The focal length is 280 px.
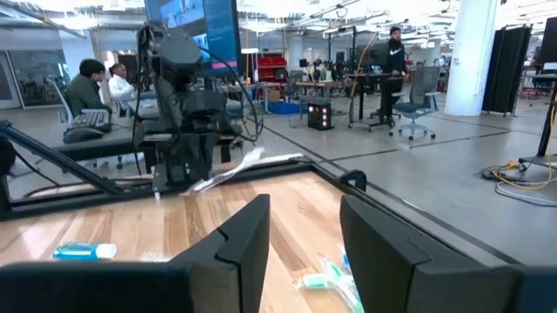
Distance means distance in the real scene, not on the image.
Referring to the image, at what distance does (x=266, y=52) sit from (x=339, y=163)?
3.084m

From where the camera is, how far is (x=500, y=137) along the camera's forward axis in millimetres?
4161

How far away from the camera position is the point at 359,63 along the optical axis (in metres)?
4.921

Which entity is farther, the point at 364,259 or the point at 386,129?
the point at 386,129

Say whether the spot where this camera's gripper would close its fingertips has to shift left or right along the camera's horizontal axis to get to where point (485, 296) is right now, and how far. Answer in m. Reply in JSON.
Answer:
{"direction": "right", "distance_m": 0.019}

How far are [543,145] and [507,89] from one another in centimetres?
273.6

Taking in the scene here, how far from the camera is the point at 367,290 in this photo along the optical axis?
81 mm

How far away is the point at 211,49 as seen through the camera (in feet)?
3.487

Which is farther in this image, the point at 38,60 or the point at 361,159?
the point at 38,60

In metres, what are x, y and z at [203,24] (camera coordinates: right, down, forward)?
(-0.284, -0.499, 1.057)

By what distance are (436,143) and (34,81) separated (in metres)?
6.449

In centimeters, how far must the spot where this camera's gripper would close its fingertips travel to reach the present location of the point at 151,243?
47.1

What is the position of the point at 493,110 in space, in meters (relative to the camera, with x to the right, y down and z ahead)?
(4.156, -0.900, 5.402)

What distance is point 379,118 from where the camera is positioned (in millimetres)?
5205

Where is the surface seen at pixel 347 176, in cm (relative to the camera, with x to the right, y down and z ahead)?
(16.7, 4.5, 68.4)

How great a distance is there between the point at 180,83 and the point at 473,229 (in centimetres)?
230.7

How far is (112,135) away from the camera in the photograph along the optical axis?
106.4cm

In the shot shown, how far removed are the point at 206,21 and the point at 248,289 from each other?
1136 mm

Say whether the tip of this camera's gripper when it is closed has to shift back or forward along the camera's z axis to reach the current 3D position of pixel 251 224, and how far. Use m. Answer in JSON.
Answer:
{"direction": "back", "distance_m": 0.031}

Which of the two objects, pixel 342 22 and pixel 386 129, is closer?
pixel 386 129

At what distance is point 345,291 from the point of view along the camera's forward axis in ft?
1.205

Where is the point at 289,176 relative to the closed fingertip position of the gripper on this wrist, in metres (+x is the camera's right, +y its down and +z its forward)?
(0.019, 0.033, 0.678)

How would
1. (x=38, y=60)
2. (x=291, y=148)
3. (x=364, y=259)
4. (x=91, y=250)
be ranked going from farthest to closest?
(x=38, y=60) > (x=291, y=148) > (x=91, y=250) > (x=364, y=259)

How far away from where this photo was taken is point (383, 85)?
4857 millimetres

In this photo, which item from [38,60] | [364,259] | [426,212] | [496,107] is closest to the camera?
[364,259]

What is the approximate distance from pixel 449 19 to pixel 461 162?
357.5 cm

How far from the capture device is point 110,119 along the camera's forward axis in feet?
3.996
